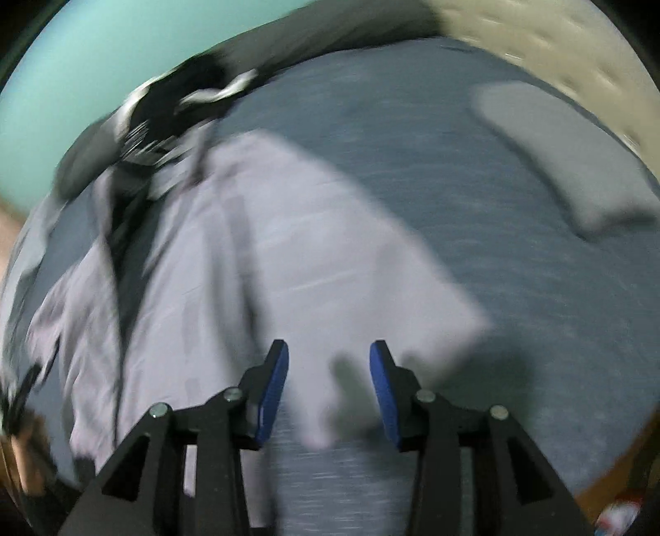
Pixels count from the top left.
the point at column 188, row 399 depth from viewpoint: 194 mm
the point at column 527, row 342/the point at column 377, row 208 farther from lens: The point at column 377, row 208
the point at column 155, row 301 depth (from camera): 261 mm
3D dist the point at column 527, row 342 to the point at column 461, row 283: 76 mm
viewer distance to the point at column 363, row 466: 144 mm
